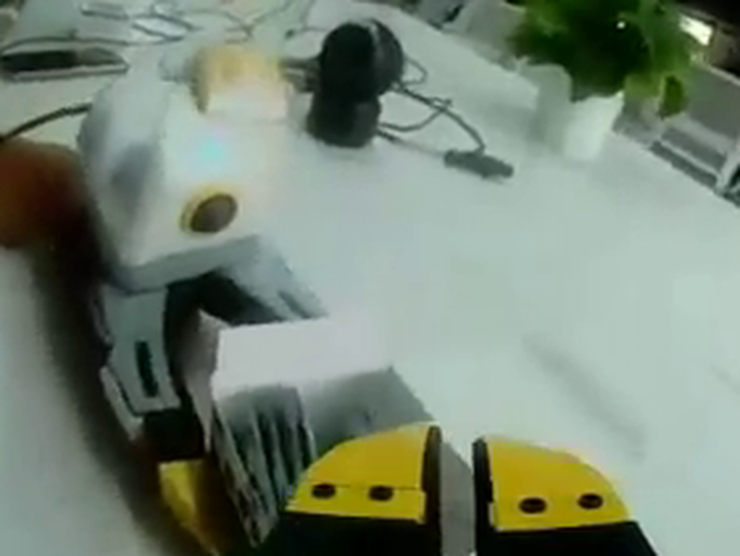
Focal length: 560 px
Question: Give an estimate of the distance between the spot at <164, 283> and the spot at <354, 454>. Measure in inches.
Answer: As the crow flies, the spot at <164, 283> to the spot at <354, 454> is 6.7 inches.

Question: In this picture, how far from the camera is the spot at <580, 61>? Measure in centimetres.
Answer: The distance between the lens and the spot at <580, 61> is 73.9 centimetres.

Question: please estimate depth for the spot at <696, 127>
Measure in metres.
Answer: The estimated depth of the spot at <696, 127> from the camera is 2.314 metres.

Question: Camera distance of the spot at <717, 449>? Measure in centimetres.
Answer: The spot at <717, 449> appears at a camera distance of 33.2 centimetres.

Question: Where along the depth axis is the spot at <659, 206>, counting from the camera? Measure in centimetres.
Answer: Relative to the camera, the spot at <659, 206> sits at a depth of 77.5 centimetres.

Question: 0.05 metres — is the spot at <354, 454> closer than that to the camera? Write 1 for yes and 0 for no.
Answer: 0

